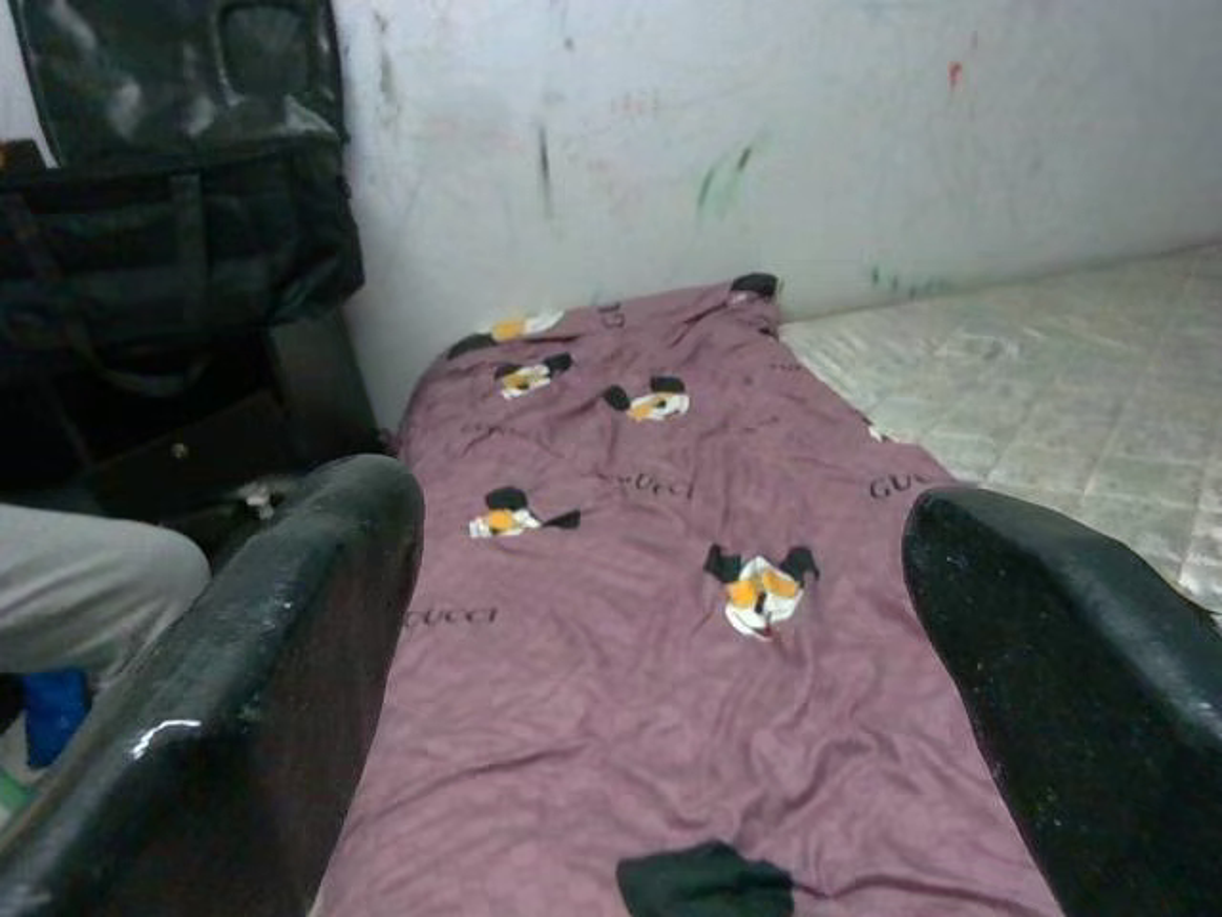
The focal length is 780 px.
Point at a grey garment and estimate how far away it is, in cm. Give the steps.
Location: (90, 587)
Opposite edges: (87, 672), (107, 520)
Apparent span = √((107 − 87)² + (672 − 520)²) = 153 px
Physical span ≈ 16.0 cm
Distance from the camera = focal length × physical span / apparent span = 780 × 16.0 / 153 = 81.6 cm
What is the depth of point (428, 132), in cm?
126.9
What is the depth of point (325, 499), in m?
0.08
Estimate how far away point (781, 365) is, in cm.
119.3
